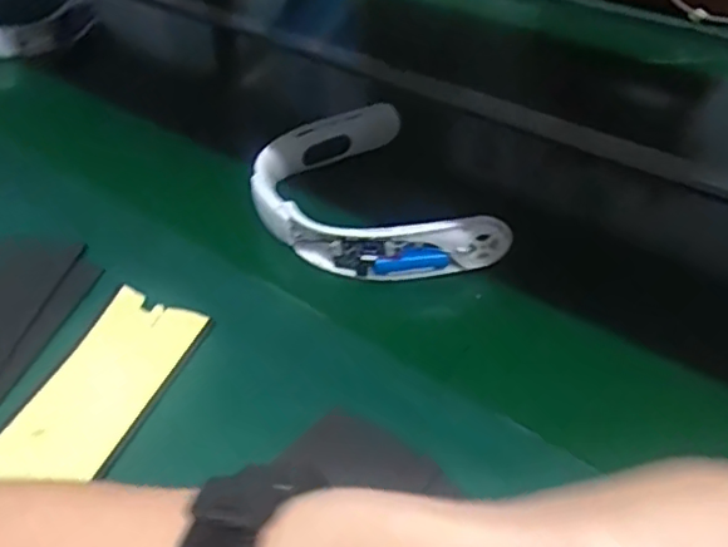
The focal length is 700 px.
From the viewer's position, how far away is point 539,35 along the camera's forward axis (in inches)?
45.96

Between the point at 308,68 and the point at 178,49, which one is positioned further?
the point at 308,68

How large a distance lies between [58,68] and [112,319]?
2.231 ft

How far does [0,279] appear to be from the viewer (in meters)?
0.550

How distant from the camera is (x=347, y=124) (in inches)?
27.47

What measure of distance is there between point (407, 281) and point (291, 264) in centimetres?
10.2

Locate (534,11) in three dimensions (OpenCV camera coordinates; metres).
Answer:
(0.277, -0.427, 1.137)

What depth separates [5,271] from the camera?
0.558m

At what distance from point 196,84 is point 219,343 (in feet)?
4.710

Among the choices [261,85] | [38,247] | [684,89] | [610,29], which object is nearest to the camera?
[38,247]

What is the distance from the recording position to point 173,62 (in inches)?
67.97

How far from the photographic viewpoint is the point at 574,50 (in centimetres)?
117.0

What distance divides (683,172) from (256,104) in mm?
1376

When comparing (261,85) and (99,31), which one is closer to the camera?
(99,31)

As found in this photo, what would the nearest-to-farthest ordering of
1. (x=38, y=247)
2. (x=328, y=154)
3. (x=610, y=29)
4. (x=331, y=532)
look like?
(x=331, y=532) < (x=38, y=247) < (x=328, y=154) < (x=610, y=29)

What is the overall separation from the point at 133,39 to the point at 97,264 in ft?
3.911

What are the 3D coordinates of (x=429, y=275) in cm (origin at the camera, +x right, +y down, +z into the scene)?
(5.5, 0.2, 58.1)

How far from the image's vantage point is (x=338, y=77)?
72.50 inches

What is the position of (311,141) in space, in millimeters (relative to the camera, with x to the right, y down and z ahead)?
(-51, -129, 678)

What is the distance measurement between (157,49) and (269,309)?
134.6 cm

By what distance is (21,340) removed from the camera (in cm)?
50.6

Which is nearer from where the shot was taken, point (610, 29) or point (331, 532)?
point (331, 532)

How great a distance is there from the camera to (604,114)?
1262 mm
